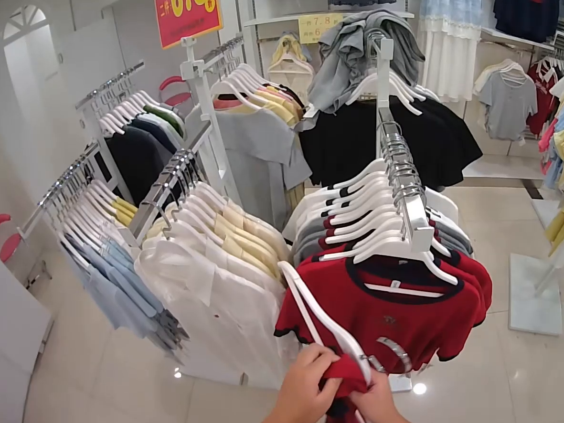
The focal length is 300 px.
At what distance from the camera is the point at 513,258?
154.8cm

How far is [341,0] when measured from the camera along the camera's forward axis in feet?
5.103

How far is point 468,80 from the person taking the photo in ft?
5.633

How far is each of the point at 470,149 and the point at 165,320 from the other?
3.828 feet

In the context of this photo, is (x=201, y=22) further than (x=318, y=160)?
No

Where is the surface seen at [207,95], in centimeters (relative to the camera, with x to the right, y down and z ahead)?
(-19.9, -29.0, 69.8)

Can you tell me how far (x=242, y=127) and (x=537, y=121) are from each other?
2.291 meters

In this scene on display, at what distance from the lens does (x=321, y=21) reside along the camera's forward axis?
1.647m

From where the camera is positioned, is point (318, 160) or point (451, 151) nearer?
point (451, 151)

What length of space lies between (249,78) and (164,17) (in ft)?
1.181

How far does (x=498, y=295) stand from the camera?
4.764 ft

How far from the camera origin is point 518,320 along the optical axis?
1239 millimetres

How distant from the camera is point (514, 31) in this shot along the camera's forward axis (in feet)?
4.367

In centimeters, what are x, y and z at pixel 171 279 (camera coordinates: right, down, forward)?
(-27.4, 16.1, 67.5)

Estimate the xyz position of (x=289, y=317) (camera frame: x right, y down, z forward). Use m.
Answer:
(0.011, 0.226, 0.608)

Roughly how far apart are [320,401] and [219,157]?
683 millimetres

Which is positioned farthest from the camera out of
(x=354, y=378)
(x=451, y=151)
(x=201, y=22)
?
(x=451, y=151)

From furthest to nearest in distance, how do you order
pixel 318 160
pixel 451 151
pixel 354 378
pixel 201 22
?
pixel 318 160 → pixel 451 151 → pixel 201 22 → pixel 354 378

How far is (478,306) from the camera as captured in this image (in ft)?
1.629

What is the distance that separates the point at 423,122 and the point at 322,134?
0.270m

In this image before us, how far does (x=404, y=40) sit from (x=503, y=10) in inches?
65.82

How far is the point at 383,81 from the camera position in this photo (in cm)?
58.9
